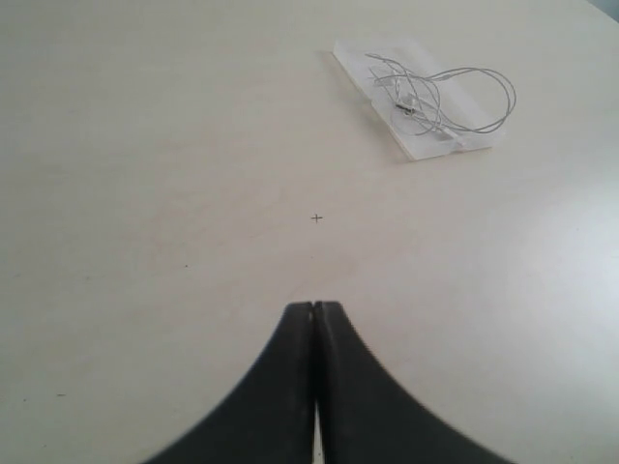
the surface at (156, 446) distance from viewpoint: 0.254 metres
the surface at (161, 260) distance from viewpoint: 0.325 metres
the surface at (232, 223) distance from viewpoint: 0.358 metres
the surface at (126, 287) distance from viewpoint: 0.307 metres
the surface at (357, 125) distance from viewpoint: 0.471 metres
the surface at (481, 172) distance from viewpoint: 0.465 metres
